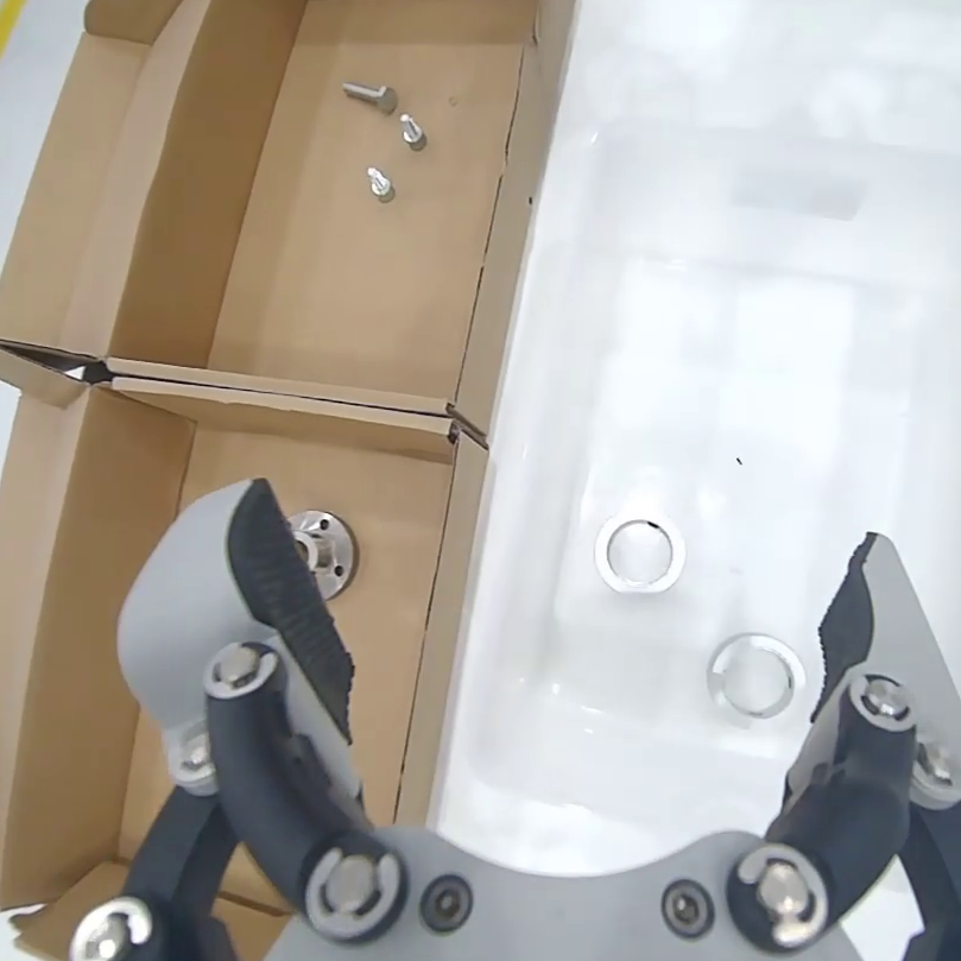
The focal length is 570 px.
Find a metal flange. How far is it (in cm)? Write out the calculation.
Position in the image: (324, 543)
Edge pixels: (311, 509), (347, 584)
Size in pixels = sqrt((347 - 311)^2 + (584 - 509)^2) = 83 px
Real size: about 5.2 cm
Distance = focal length * real size / size in pixels = 570 * 5.2 / 83 = 35.7 cm
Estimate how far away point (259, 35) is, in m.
0.367
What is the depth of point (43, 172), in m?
0.449
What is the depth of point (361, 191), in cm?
37.5
